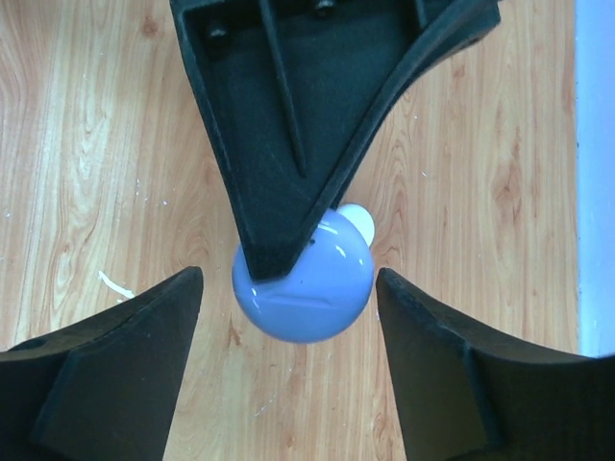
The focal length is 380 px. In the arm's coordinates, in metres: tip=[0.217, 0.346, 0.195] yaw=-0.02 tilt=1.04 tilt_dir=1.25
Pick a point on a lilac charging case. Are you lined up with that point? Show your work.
Lilac charging case: at (308, 306)
Where the gripper would land, going straight down: (288, 277)
Error right in the image ≈ -0.005 m, ignoring height (the point only appears right of the landing spot because of the viewpoint)
Error up in the image ≈ -0.009 m
Image right, in the arm's axes = (cos(yaw), sin(yaw)) = (cos(-0.02), sin(-0.02)) = (1.000, -0.020)
Image up, in the arm's axes = (-sin(yaw), cos(yaw)) = (0.020, 1.000)
Move = error right × image right + error up × image up = -0.005 × (1.000, -0.020) + (-0.009) × (0.020, 1.000) = (-0.005, -0.009) m
Target = tip + move = (0.217, 0.346) + (-0.005, -0.009) = (0.212, 0.337) m
Distance to move = √((-0.005)² + (-0.009)²) = 0.010 m
Lined up (within 0.02 m)? 0.010 < 0.02, so yes
